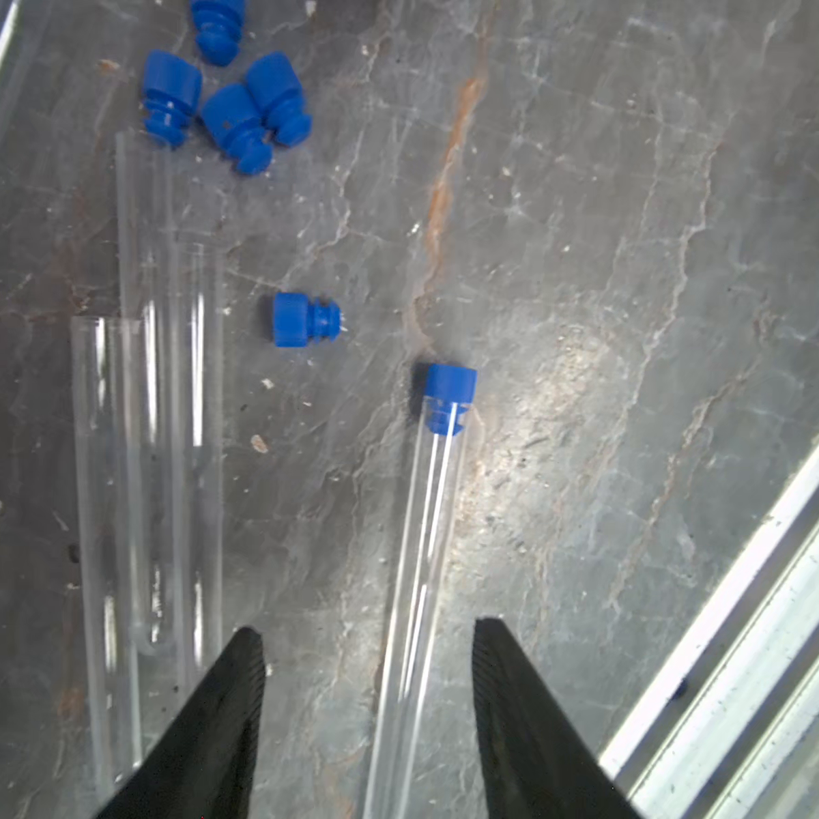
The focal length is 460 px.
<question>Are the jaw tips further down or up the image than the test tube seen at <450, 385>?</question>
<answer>Down</answer>
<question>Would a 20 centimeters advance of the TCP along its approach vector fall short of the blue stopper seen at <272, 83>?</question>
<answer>Nope</answer>
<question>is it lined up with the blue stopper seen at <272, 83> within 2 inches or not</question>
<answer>Nope</answer>
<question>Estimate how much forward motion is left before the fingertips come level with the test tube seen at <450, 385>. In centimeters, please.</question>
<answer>6.3 centimeters</answer>
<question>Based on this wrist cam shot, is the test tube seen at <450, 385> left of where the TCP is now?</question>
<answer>Nope</answer>
